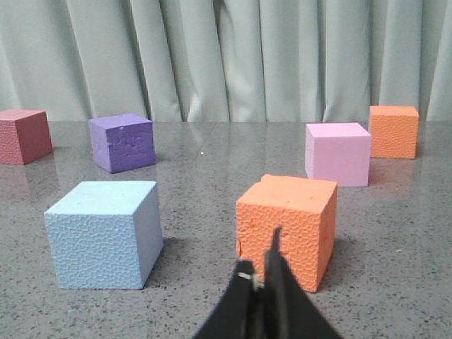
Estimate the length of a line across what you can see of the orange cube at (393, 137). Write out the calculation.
Physical size ≈ 7.2 cm
Edges: (393, 106), (393, 158)
Size in the image = 158 - 106 = 52 px
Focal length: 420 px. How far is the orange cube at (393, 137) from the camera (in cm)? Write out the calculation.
Depth = focal length × physical size / size in the image = 420 × 7.2 / 52 = 58.2 cm
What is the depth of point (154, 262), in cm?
32.3
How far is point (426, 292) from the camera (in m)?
0.29
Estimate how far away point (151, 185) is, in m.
0.33
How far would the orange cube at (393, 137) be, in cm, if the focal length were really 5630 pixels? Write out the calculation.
Depth = focal length × physical size / size in the image = 5630 × 7.2 / 52 = 779.5 cm
